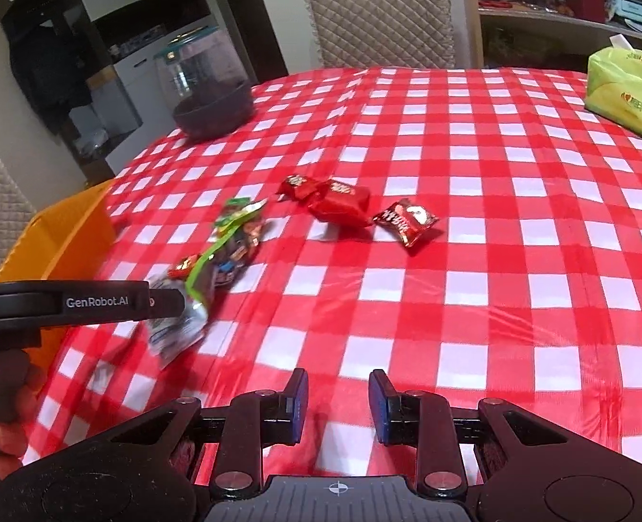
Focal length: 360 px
point 635,392 to point 611,245 dist (cm) = 11.7
point 228,208 distance from lens (cm) = 33.2
point 98,385 camera depth (cm) = 24.8
point 611,245 camera depth (cm) = 20.1
